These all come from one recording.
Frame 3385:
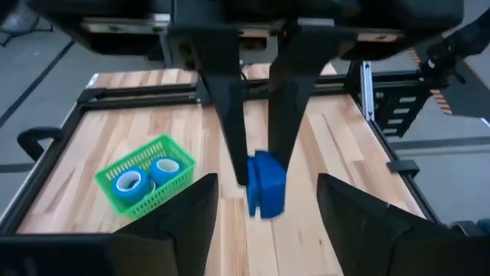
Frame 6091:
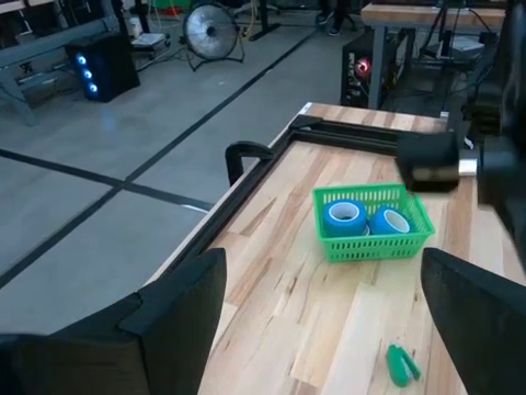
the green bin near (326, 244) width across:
15.3 cm
